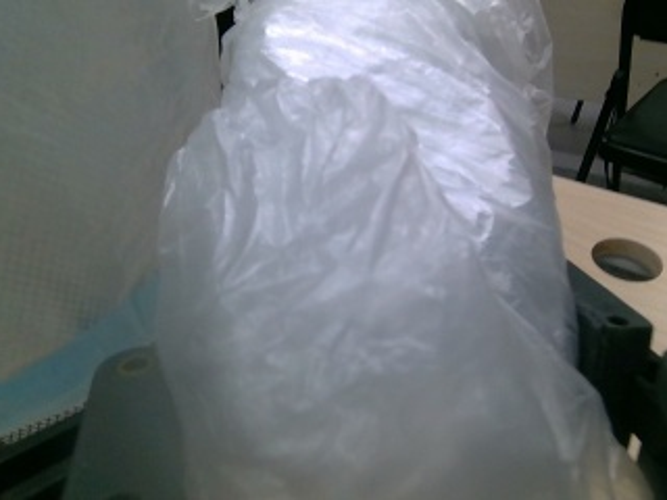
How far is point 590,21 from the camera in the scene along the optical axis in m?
1.293

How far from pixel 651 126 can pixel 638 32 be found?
0.203 metres

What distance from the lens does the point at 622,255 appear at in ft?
1.187

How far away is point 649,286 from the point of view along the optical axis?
331 millimetres

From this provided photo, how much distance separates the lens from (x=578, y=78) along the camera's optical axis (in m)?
1.411

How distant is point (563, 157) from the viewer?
1620 millimetres

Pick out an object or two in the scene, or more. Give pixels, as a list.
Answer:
- lined bin (34,188)

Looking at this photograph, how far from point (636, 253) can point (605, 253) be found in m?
0.023

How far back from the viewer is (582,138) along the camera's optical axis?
5.536ft

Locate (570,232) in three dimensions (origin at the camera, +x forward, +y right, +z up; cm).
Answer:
(38.5, 20.6, 1.5)

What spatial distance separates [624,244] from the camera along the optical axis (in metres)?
0.367

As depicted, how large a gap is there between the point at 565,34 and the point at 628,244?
50.22 inches

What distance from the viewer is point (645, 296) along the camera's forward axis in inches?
12.77

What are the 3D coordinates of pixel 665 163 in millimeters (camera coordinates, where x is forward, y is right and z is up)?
(844, 641, 167)
